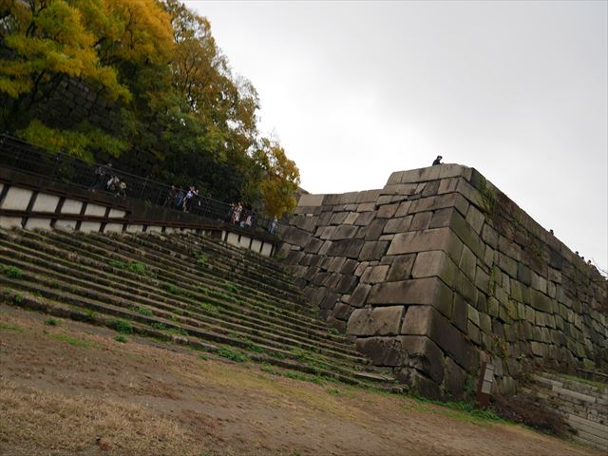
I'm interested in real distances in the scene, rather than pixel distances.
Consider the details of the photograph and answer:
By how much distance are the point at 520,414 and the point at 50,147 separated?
48.8 ft

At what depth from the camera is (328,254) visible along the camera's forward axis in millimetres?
14406

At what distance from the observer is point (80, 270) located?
284 inches

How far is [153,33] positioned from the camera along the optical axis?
15.4 metres

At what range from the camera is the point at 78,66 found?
36.7ft

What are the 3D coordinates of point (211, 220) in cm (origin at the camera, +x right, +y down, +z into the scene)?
(-358, -28, 1479)

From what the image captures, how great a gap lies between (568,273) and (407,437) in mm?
13182

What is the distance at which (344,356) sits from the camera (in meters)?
9.23

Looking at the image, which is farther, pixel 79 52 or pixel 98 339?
pixel 79 52

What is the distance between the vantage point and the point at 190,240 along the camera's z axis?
12727mm

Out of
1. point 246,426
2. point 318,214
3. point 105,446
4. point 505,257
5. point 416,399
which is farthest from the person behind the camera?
point 318,214

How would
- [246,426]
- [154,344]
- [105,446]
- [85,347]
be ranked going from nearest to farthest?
1. [105,446]
2. [246,426]
3. [85,347]
4. [154,344]

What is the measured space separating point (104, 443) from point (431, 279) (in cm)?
875

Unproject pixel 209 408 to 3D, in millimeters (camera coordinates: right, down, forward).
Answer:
(-896, 1715, 3627)

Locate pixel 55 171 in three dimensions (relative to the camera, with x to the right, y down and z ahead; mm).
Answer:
(-6607, -1503, 10180)

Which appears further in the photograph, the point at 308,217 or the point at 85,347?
the point at 308,217

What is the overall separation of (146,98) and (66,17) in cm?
652

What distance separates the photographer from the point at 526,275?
12.7 m

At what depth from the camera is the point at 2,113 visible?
13.3 m

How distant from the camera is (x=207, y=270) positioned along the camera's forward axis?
36.1ft

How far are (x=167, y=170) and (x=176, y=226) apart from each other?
22.6ft

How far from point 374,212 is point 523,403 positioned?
7.18 metres
